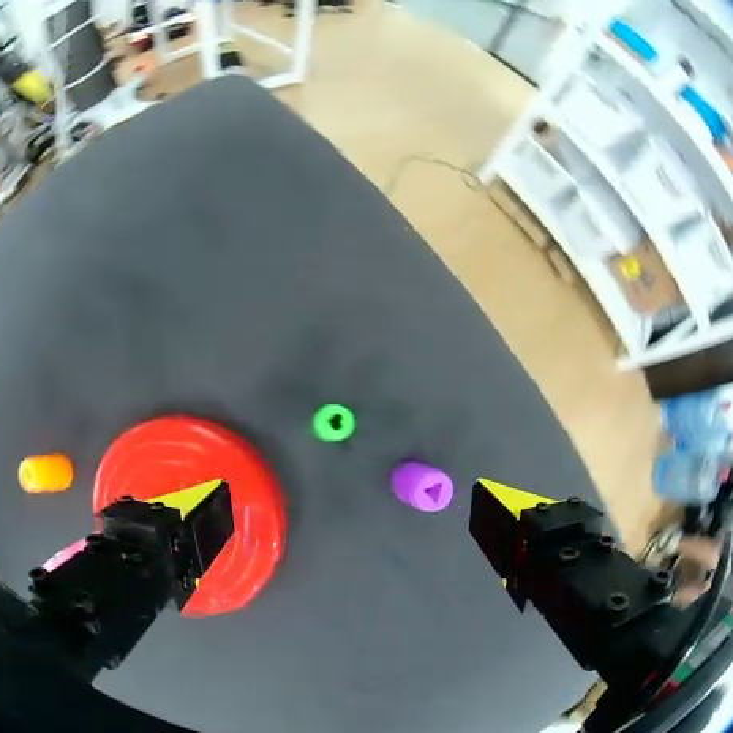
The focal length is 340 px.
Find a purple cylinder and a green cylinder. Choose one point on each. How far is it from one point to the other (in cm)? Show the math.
Purple cylinder: at (422, 484), depth: about 22.3 cm
Green cylinder: at (335, 421), depth: about 22.9 cm
Gap in the image plane: about 7.5 cm
Depth gap = 22.9 - 22.3 = 0.6 cm
Distance = sqrt(gap in the image plane^2 + depth gap^2) = sqrt(7.5^2 + 0.6^2) = 7.5 cm
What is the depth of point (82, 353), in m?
0.24
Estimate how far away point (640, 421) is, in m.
1.23
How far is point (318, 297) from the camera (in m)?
0.29
